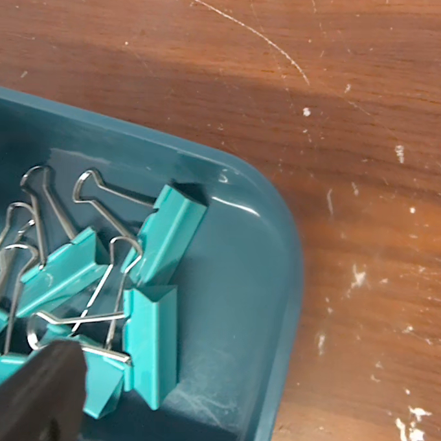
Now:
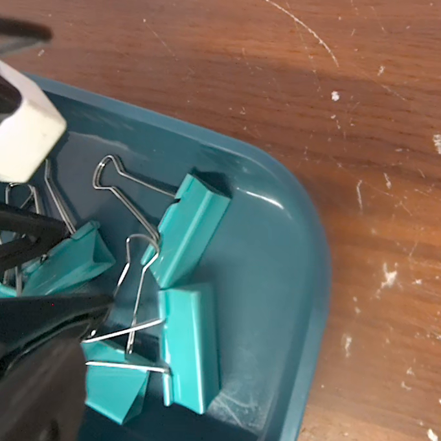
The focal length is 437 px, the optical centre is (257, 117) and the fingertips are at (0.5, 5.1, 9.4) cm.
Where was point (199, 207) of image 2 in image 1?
[176, 215]
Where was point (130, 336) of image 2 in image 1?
[108, 333]
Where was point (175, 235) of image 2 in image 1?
[155, 241]
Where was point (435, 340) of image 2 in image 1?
[401, 334]
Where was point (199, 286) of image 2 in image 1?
[170, 287]
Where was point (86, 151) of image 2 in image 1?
[69, 167]
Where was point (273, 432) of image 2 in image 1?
[250, 431]
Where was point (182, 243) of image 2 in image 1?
[161, 248]
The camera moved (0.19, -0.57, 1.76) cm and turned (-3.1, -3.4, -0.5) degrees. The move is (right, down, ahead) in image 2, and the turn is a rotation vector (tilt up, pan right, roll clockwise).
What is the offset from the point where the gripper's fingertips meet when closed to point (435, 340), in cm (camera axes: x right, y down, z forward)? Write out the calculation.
Match in image 1: (401, 334)
Lens distortion: small
Without the rotation = (401, 334) rotated by (3.1, 3.4, 0.5) degrees = (424, 311)
Disparity in y = 311 - 340 = -29 px
Pixels from centre = 311 - 117 = 194 px
Depth = (focal length * move down - pixels from centre * move ahead) / disparity = (437 * (-0.57) - 194 * 1.76) / (-29) = (-249.09 - 341.44) / (-29) = -590.53 / (-29) = 20.4 cm
Right of the camera: about 8.3 cm
Down from the camera: about 9.7 cm
Offset = (right, down, depth) - fingertips = (8.3, 9.7, 20.4) - (0.5, 5.1, 9.4) = (7.8, 4.6, 11.0) cm
If I closed now, would that point be between the fingertips? no
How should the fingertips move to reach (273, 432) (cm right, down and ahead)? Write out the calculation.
Match in image 1: (250, 431)
Lens distortion: small
Without the rotation = (250, 431) rotated by (3.1, 3.4, 0.5) degrees = (273, 397)
Disparity in y = 397 - 432 = -35 px
Pixels from centre = 397 - 117 = 280 px
Depth = (focal length * move down - pixels from centre * move ahead) / disparity = (437 * (-0.57) - 280 * 1.76) / (-35) = (-249.09 - 492.8) / (-35) = -741.89 / (-35) = 21.2 cm
Right of the camera: about 0.8 cm
Down from the camera: about 14.3 cm
Offset = (right, down, depth) - fingertips = (0.8, 14.3, 21.2) - (0.5, 5.1, 9.4) = (0.3, 9.2, 11.8) cm
If I closed now, would that point be between the fingertips? no
